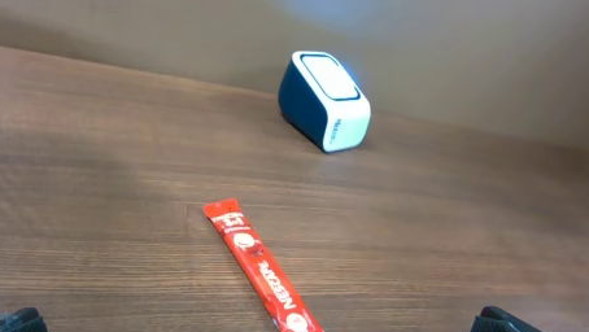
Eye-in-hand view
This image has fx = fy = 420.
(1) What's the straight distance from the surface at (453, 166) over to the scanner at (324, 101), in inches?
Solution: 9.9 inches
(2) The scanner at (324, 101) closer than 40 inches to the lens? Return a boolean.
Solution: true
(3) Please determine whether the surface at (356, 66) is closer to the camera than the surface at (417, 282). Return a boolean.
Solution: false
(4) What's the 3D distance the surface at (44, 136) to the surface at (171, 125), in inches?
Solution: 5.4 inches
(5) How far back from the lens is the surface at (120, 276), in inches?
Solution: 11.2 inches
